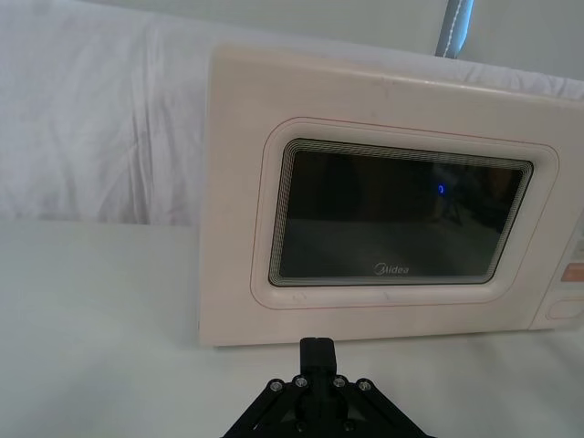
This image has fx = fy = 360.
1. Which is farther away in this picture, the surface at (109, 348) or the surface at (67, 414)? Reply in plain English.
The surface at (109, 348), by depth.
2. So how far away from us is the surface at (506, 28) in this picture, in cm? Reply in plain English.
86.2 centimeters from the camera.
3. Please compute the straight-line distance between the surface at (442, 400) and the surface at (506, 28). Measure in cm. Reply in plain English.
The distance is about 91.2 centimeters.
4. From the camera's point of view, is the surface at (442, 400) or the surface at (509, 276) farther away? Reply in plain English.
I think the surface at (509, 276).
